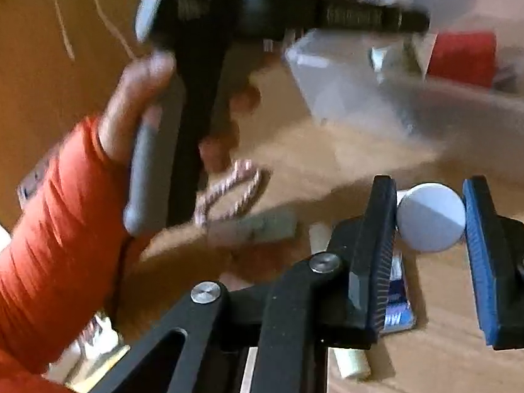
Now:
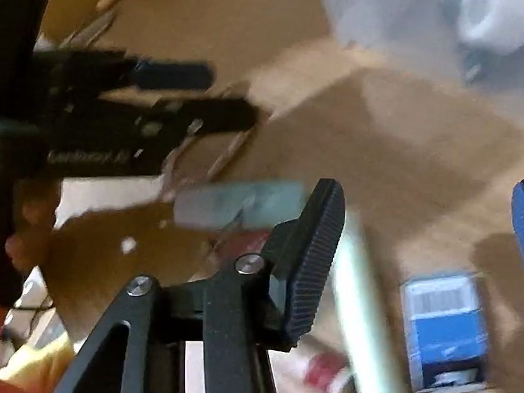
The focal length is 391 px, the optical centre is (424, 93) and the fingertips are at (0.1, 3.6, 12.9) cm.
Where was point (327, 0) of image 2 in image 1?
[304, 92]
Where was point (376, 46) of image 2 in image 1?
[342, 120]
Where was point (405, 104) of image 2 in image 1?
[363, 157]
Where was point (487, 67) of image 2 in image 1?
[419, 124]
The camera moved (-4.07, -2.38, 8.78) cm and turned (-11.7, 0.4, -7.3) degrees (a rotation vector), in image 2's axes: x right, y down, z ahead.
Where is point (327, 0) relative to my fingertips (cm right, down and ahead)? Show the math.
Same point in image 1: (304, 92)
Lens distortion: small
With the camera's turn undone = (304, 92) rotated by (11.7, -0.4, 7.3) degrees = (304, -5)
Parallax in x = 304 - 327 = -23 px
Pixels from centre = 304 - 424 = -120 px
Depth = (focal length * move right - pixels from centre * move ahead) / parallax = (391 * (-4.07) - (-120) * 8.78) / (-23) = (-1591.37 - (-1053.6)) / (-23) = -537.77 / (-23) = 23.4 cm
Right of the camera ~ -6.1 cm
Down from the camera ~ -5.8 cm
Offset = (right, down, depth) - fingertips = (-6.1, -5.8, 23.4) - (0.1, 3.6, 12.9) = (-6.2, -9.4, 10.5) cm
Between the fingers? no
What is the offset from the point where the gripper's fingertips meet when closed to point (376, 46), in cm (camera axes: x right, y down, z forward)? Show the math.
Same point in image 1: (342, 120)
Lens distortion: small
With the camera's turn undone = (342, 120) rotated by (11.7, -0.4, 7.3) degrees = (341, 29)
Parallax in x = 341 - 376 = -35 px
Pixels from centre = 341 - 424 = -83 px
Depth = (focal length * move right - pixels from centre * move ahead) / parallax = (391 * (-4.07) - (-83) * 8.78) / (-35) = (-1591.37 - (-728.74)) / (-35) = -862.63 / (-35) = 24.6 cm
Right of the camera = (x - centre x) * depth / focal length = (376 - 424) * 24.6 / 391 = -3.0 cm
Down from the camera = (y - centre y) * depth / focal length = (46 - 93) * 24.6 / 391 = -3.0 cm
Offset = (right, down, depth) - fingertips = (-3.0, -3.0, 24.6) - (0.1, 3.6, 12.9) = (-3.1, -6.6, 11.7) cm
Between the fingers? no
